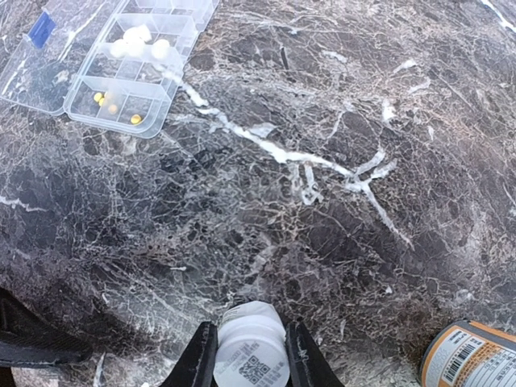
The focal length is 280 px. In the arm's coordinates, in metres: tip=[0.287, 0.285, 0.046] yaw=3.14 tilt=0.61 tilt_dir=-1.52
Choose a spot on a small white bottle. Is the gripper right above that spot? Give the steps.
Small white bottle: at (251, 359)
Going straight down, the gripper lands at: (251, 334)
Offset right in the picture ~ 0.001 m
Offset up in the picture ~ -0.003 m
Picture right, in the arm's axes = (cos(yaw), sin(yaw)) = (cos(3.14), sin(3.14)) = (-1.000, 0.002)
Picture up, in the arm's axes = (-sin(yaw), cos(yaw)) = (-0.002, -1.000)
Move = offset right * picture right + offset up * picture up = 0.001 * (-1.000, 0.002) + (-0.003) * (-0.002, -1.000) = (-0.001, 0.003) m
Target = tip + move = (0.287, 0.285) + (-0.001, 0.003) = (0.286, 0.288) m
Length of the move = sqrt((-0.001)**2 + 0.003**2) = 0.003 m
Lined up (within 0.02 m)? 0.003 < 0.02, so yes
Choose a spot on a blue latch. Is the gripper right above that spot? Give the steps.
Blue latch: at (40, 32)
Going straight down, the gripper lands at: (251, 334)
Offset right in the picture ~ -0.161 m
Offset up in the picture ~ 0.183 m
Picture right, in the arm's axes = (cos(yaw), sin(yaw)) = (cos(3.14), sin(3.14)) = (-1.000, 0.002)
Picture up, in the arm's axes = (-sin(yaw), cos(yaw)) = (-0.002, -1.000)
Move = offset right * picture right + offset up * picture up = -0.161 * (-1.000, 0.002) + 0.183 * (-0.002, -1.000) = (0.161, -0.183) m
Target = tip + move = (0.287, 0.285) + (0.161, -0.183) = (0.448, 0.102) m
Length of the move = sqrt(0.161**2 + (-0.183)**2) = 0.244 m
Lined up (within 0.02 m)? 0.244 >= 0.02, so no
